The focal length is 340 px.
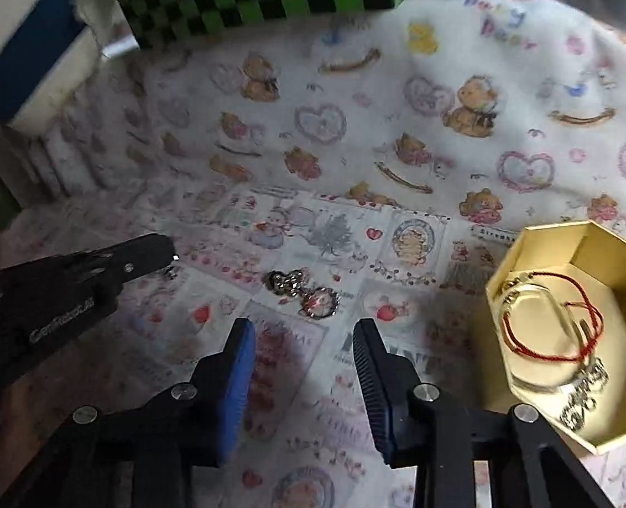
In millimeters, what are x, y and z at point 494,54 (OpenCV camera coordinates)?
(88, -94, 124)

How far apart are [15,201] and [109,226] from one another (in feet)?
3.993

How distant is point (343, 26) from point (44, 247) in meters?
0.391

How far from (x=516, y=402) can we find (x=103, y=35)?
36.0 centimetres

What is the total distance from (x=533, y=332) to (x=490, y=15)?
6.36 inches

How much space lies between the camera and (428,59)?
0.467 ft

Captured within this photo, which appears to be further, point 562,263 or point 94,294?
point 562,263

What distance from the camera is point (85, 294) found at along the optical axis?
0.366 ft

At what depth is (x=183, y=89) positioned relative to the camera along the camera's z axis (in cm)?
22.4

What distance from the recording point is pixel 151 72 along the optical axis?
0.220 meters

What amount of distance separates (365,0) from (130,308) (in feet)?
0.769

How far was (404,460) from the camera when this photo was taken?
0.224 ft

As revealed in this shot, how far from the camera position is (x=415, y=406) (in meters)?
0.077

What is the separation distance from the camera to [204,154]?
0.910ft

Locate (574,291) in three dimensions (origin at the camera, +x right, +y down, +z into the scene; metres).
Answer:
(0.159, 0.025, 0.161)

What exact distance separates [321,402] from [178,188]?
0.795 ft

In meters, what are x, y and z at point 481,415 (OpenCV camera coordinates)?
(0.043, 0.042, 0.073)

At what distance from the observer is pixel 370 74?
164 mm

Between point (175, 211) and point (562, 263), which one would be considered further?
point (175, 211)

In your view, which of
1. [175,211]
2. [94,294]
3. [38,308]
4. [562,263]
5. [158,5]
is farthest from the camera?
[175,211]

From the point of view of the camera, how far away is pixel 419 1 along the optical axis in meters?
0.124

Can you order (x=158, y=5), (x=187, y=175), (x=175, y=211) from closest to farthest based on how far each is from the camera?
(x=158, y=5) < (x=175, y=211) < (x=187, y=175)

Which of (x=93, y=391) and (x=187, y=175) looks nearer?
(x=93, y=391)
